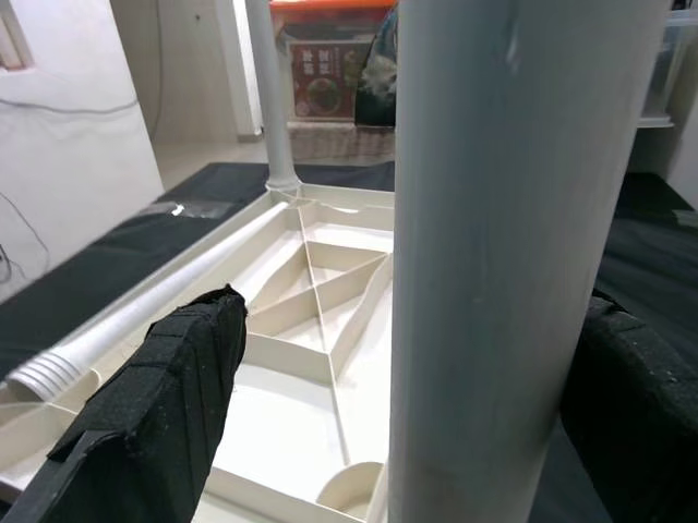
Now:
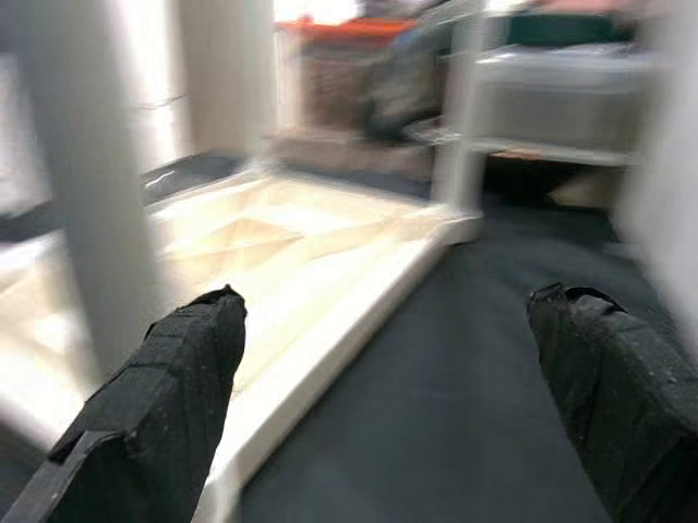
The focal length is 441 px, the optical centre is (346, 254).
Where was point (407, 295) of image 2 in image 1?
hidden
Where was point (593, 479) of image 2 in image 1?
on the gripper
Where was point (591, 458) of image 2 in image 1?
on the gripper
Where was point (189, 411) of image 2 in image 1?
on the gripper
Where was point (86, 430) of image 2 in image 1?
on the gripper
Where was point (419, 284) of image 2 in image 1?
hidden
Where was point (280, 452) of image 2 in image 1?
out of view
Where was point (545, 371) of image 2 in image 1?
on the gripper
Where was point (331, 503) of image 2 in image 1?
out of view
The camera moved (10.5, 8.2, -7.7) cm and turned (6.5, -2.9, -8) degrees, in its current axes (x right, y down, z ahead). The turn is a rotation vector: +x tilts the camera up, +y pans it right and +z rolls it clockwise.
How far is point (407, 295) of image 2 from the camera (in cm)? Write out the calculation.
Match in image 1: hidden, so can't triangulate
Depth ≈ 48.0 cm
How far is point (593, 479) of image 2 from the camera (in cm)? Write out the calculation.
Match in image 1: it moves with the camera, so can't triangulate
Depth ≈ 7.7 cm
